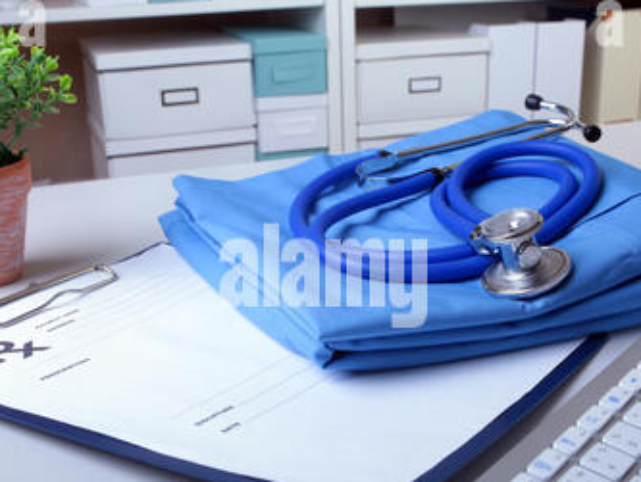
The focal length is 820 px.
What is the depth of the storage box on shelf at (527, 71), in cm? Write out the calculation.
Endpoints: (469, 32), (585, 32)
Real span ≈ 26.8 cm
Apparent span = 585 − 469 = 116 px
Depth = focal length × real span ÷ apparent span = 820 × 26.8 ÷ 116 = 189.4 cm
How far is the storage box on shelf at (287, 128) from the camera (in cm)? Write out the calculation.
Endpoints: (256, 124), (328, 124)
Real span ≈ 15.8 cm
Apparent span = 328 − 256 = 72 px
Depth = focal length × real span ÷ apparent span = 820 × 15.8 ÷ 72 = 179.9 cm
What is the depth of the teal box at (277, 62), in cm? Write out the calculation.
Endpoints: (230, 34), (322, 34)
Real span ≈ 19.8 cm
Apparent span = 322 − 230 = 92 px
Depth = focal length × real span ÷ apparent span = 820 × 19.8 ÷ 92 = 176.5 cm
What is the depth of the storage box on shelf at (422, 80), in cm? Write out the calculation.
Endpoints: (355, 87), (488, 87)
Real span ≈ 29.9 cm
Apparent span = 488 − 355 = 133 px
Depth = focal length × real span ÷ apparent span = 820 × 29.9 ÷ 133 = 184.3 cm
